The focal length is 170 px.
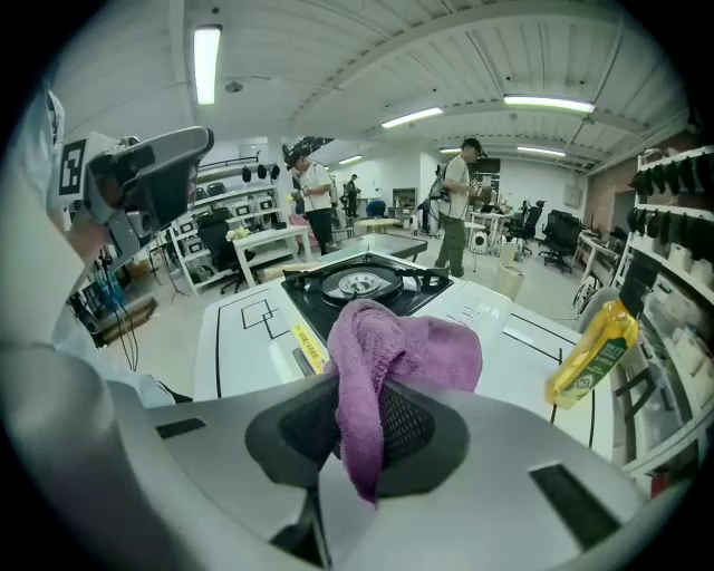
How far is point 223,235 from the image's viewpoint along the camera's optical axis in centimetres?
206.7

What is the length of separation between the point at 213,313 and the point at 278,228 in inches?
72.64

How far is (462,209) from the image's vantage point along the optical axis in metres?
1.518

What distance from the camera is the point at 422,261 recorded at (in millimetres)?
2750

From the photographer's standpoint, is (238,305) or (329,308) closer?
(329,308)

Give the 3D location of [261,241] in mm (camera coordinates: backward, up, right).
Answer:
(-1584, 493, -1034)

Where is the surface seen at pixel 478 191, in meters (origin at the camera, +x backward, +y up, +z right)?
(-1.365, 0.991, 1.200)

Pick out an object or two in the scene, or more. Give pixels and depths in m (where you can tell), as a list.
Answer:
- cloth [391, 350]
- stove [363, 283]: 0.282 m

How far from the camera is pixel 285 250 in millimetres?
3329

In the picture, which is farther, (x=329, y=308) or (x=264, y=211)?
(x=264, y=211)

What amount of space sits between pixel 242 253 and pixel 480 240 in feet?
12.641

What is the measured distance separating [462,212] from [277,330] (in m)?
1.962

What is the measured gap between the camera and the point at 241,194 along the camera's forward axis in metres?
2.450

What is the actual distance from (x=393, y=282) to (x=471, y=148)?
206.6 centimetres

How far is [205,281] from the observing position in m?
2.273

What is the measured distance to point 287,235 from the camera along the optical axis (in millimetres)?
1782

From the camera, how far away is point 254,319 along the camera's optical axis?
34.3cm

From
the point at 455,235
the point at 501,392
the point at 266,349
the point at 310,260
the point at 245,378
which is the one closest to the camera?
the point at 501,392
